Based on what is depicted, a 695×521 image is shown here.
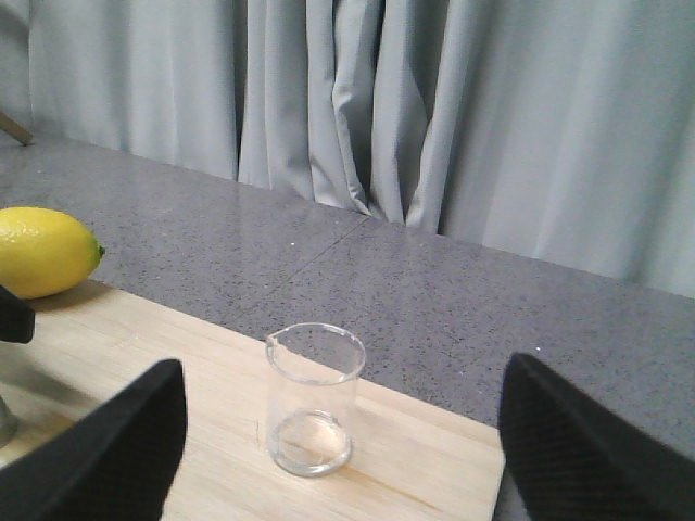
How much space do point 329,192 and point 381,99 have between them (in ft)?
0.476

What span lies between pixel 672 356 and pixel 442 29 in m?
0.383

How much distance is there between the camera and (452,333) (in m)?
0.435

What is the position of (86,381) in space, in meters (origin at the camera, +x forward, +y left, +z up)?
(0.312, 0.154, -0.077)

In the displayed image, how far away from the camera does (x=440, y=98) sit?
577 millimetres

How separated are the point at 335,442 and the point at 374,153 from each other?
0.415 metres

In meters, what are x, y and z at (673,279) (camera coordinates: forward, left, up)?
(0.563, -0.338, -0.032)

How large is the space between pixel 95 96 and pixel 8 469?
827 mm

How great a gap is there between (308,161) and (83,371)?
432 mm

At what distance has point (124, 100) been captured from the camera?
0.790 meters

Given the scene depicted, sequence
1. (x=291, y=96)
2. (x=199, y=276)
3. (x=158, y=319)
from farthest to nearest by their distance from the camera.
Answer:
(x=291, y=96)
(x=199, y=276)
(x=158, y=319)

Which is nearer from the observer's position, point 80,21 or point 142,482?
point 142,482

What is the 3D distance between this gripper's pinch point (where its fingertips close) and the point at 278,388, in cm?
14.1

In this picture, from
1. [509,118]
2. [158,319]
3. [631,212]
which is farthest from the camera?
[509,118]

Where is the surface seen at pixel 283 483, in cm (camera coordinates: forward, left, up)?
(25.9, 3.3, -11.4)

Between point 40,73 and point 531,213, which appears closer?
point 531,213

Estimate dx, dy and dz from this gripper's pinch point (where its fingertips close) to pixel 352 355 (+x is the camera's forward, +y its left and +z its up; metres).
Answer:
(0.148, 0.000, -0.021)

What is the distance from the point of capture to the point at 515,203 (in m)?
0.608

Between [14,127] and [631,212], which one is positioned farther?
[14,127]

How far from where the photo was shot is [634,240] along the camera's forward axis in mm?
562

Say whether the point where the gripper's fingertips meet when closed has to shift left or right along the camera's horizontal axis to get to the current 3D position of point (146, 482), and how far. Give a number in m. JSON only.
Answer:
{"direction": "left", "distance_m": 0.037}

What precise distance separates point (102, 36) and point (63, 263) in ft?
1.688

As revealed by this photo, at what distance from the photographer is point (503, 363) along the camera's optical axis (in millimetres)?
405

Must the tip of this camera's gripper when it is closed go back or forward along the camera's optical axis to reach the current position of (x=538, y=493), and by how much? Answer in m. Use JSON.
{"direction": "back", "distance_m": 0.017}

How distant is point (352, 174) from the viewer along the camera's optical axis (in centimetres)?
64.7

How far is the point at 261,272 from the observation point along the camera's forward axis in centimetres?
49.7

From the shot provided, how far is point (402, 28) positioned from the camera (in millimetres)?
557
